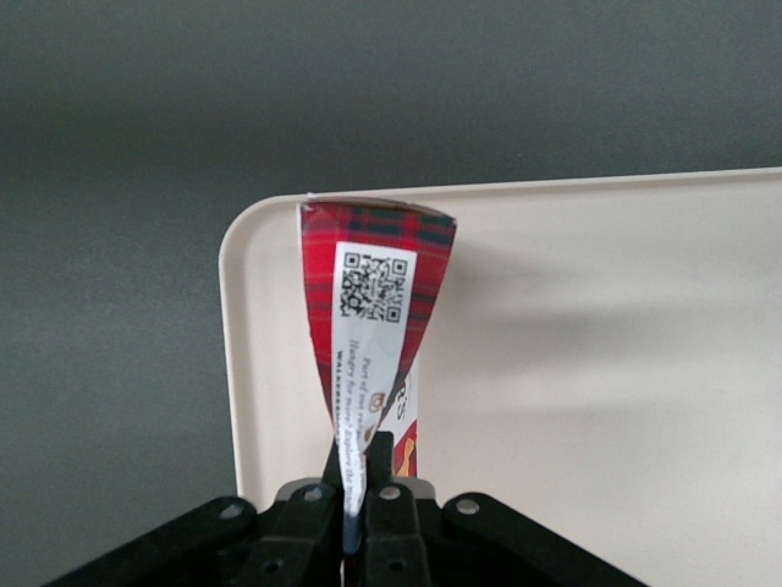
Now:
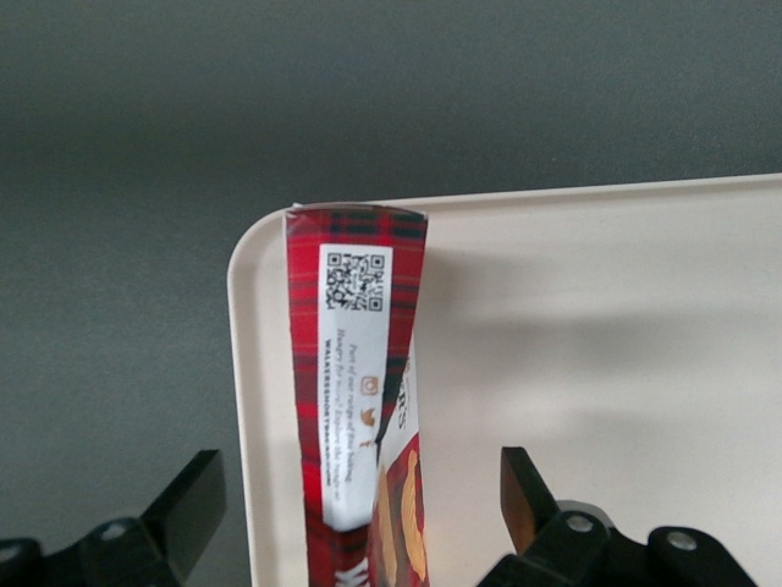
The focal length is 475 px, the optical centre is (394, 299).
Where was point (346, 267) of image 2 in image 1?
moved
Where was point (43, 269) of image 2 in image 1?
[45, 251]
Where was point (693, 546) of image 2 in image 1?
on the gripper
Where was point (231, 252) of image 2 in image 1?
[222, 237]
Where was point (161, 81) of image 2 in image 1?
[156, 75]
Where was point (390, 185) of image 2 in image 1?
[370, 176]
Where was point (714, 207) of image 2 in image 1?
[665, 200]
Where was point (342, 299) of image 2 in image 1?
moved
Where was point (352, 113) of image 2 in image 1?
[335, 108]
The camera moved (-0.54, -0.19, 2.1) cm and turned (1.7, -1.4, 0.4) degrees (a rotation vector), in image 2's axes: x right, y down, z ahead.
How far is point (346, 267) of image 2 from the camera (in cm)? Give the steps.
In image 1: it moved, so can't triangulate
Depth ≈ 10.9 cm
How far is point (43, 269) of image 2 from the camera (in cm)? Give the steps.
In image 1: (45, 251)
Lens distortion: small
With the camera's turn undone = (45, 251) rotated by (-1.7, 1.4, -0.4) degrees = (63, 268)
Shift in x = 63 − 43 = 20 px
Pixels from centre = 63 − 394 = -331 px
Depth = (focal length × move right − pixels from centre × move ahead) / shift = (475 × (-0.54) − (-331) × 2.1) / 20 = (-256.5 − (-695.1)) / 20 = 438.6 / 20 = 21.9 cm
